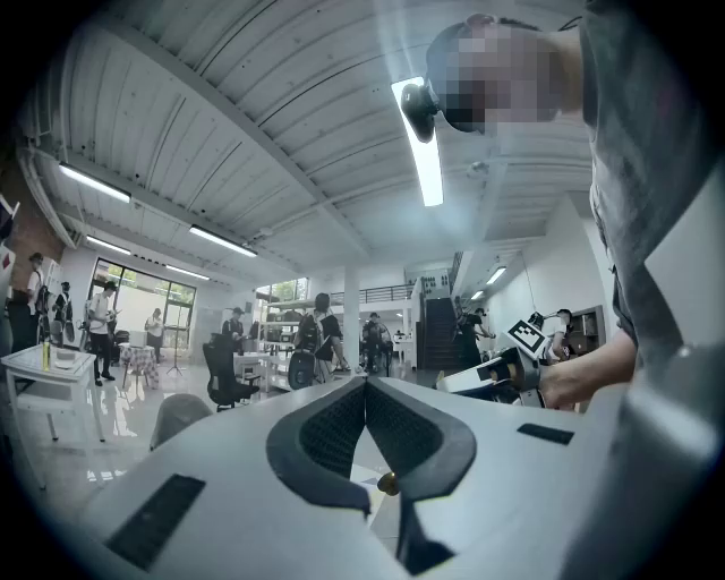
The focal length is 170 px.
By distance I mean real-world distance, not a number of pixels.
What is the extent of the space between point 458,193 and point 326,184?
174.7 cm

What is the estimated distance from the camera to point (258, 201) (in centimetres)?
214.9

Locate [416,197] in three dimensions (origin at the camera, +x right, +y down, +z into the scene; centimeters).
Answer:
(72.7, -127.2, 212.7)

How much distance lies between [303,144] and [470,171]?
74.34 inches

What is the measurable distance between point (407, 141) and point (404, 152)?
13.8 cm

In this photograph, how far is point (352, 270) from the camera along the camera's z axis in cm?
350.5

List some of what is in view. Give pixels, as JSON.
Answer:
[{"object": "spoon", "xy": [387, 484]}]

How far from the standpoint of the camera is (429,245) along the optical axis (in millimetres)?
3094

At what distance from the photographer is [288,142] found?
1.33 meters

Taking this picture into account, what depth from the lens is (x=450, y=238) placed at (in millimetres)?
2966

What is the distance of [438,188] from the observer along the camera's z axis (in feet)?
4.71

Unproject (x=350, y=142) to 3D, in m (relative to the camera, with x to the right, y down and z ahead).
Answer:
(-0.127, -1.482, 1.393)

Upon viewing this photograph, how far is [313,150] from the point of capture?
146.5 cm

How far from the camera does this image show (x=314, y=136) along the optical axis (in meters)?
1.30
